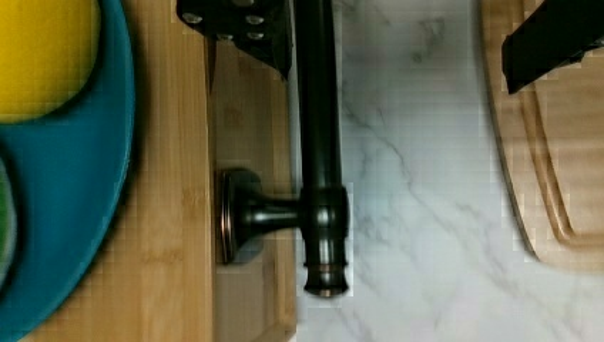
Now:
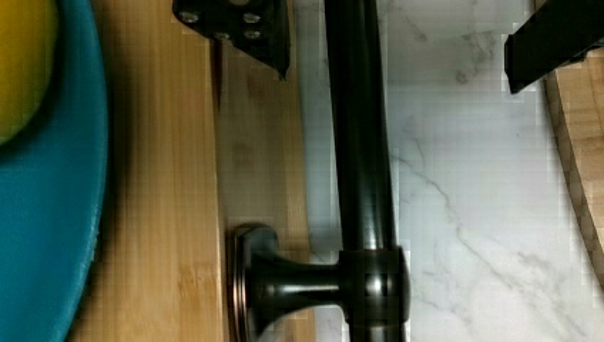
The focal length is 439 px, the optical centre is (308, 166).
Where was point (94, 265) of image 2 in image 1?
[126, 187]
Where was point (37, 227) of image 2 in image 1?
[85, 161]
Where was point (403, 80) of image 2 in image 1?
[370, 59]
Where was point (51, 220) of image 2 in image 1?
[95, 155]
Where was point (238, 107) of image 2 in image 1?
[230, 80]
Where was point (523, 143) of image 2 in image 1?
[464, 114]
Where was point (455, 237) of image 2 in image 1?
[407, 189]
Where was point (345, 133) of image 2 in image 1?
[307, 101]
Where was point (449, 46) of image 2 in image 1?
[409, 32]
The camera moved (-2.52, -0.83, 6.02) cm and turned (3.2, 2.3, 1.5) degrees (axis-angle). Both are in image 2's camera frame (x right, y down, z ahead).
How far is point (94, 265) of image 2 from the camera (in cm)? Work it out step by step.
Same point in image 1: (126, 187)
Lens distortion: small
Corrected for the turn = (126, 187) rotated by (-3.2, -2.3, -1.5) degrees = (105, 217)
Parallax in y = 217 - 265 = -48 px
Pixels from centre = 217 - 166 = 51 px
Depth = (focal length * move down - pixels from centre * move ahead) / parallax = (439 * (-0.83) - 51 * 6.02) / (-48) = (-364.37 - 307.02) / (-48) = -671.39 / (-48) = 14.0 cm
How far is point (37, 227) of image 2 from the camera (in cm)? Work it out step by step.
Same point in image 1: (85, 161)
Lens distortion: small
Corrected for the turn = (85, 161) rotated by (-3.2, -2.3, -1.5) degrees = (62, 192)
Parallax in y = 192 - 227 = -35 px
Pixels from centre = 192 - 166 = 26 px
Depth = (focal length * move down - pixels from centre * move ahead) / parallax = (439 * (-0.83) - 26 * 6.02) / (-35) = (-364.37 - 156.52) / (-35) = -520.89 / (-35) = 14.9 cm
